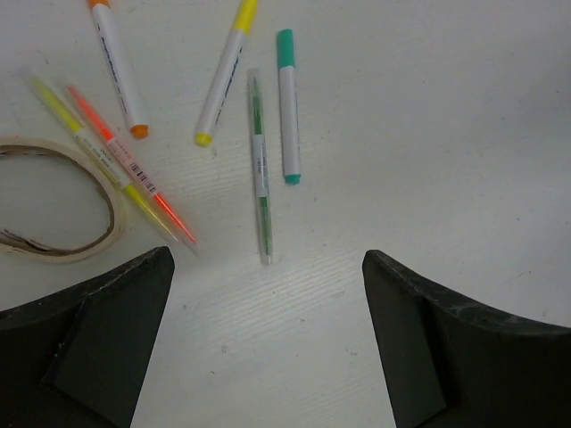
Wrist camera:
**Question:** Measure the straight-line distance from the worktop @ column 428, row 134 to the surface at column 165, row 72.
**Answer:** 23.4 cm

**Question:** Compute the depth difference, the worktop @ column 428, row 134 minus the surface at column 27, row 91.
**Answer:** 9.0 cm

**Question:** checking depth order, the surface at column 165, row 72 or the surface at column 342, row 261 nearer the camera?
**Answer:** the surface at column 165, row 72

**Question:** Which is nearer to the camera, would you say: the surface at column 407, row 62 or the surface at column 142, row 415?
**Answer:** the surface at column 142, row 415

